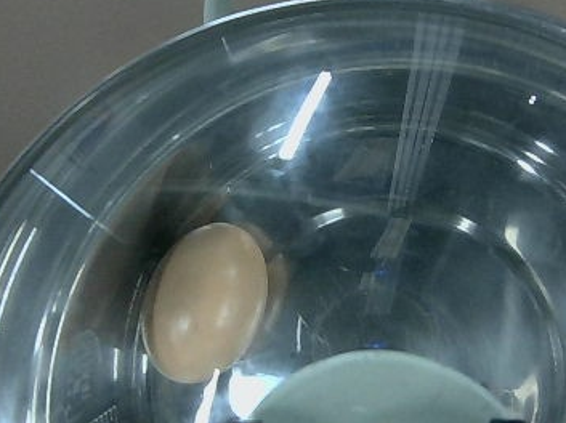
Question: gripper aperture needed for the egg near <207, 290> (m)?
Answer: 0.041m.

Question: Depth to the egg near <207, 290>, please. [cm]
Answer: 25.5cm.

